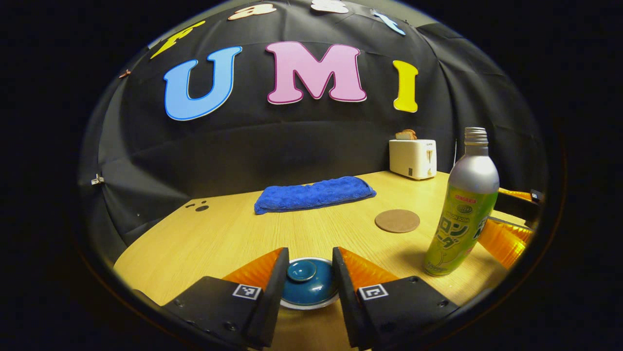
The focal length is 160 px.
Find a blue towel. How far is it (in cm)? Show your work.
Pixel: (347, 189)
Endpoints: (256, 202), (370, 187)
Size in pixels = √((370 - 256)² + (202 - 187)²) = 115 px
Physical size ≈ 34.5 cm
Distance from the camera = focal length × physical size / size in pixels = 160 × 34.5 / 115 = 48.0 cm
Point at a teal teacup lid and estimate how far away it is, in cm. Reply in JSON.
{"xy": [310, 289], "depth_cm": 9.8}
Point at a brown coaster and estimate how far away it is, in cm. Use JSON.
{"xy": [396, 221], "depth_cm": 27.8}
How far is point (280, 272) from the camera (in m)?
0.10
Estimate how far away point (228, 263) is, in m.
0.20
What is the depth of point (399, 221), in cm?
27.6
